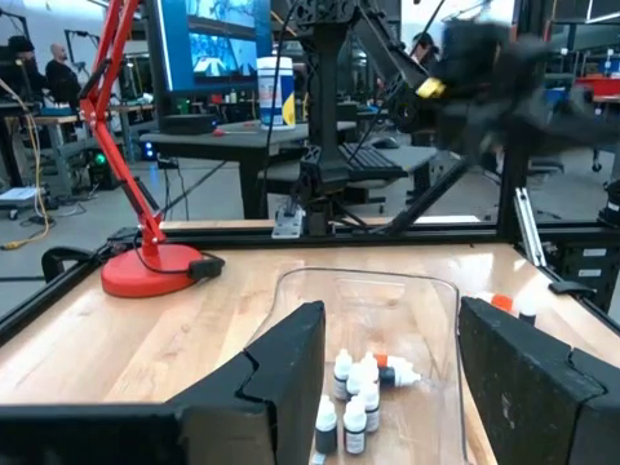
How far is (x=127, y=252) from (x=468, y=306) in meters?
0.666

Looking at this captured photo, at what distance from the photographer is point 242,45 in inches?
55.58

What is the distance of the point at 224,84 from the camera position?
134.9 centimetres

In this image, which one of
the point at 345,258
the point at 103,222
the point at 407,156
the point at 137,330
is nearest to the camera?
the point at 137,330

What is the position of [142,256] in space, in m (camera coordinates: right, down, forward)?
(-0.248, 0.036, 0.652)

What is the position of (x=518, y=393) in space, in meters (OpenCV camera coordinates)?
(0.037, 0.029, 0.071)

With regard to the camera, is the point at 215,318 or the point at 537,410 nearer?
the point at 537,410

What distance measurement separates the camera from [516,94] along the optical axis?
407mm

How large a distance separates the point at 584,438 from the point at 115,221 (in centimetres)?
389.8

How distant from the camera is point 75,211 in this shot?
3903 mm

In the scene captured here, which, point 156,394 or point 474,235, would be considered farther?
point 474,235

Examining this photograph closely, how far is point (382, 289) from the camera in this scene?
1.943 feet

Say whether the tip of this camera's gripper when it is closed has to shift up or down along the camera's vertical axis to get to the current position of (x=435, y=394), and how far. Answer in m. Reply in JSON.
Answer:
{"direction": "down", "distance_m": 0.134}

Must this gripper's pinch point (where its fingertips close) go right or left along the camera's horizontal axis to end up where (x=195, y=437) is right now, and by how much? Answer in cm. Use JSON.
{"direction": "left", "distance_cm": 3.1}

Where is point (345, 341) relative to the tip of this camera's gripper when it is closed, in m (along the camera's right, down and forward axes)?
(0.021, 0.105, 0.371)

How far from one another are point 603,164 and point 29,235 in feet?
18.796

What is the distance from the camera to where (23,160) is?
3.909m

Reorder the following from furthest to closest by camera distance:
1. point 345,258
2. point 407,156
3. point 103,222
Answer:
point 103,222
point 407,156
point 345,258

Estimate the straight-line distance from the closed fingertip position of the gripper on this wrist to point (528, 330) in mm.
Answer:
37

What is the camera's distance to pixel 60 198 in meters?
3.874

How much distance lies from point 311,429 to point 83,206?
175.17 inches

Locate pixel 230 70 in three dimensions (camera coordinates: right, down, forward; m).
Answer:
(-0.249, -0.518, 1.368)

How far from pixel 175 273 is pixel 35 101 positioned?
13.314ft

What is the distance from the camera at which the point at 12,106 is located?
3.604 m

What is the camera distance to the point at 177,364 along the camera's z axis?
1.492ft

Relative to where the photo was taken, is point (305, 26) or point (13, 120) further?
point (13, 120)

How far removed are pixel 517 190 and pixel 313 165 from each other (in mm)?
366
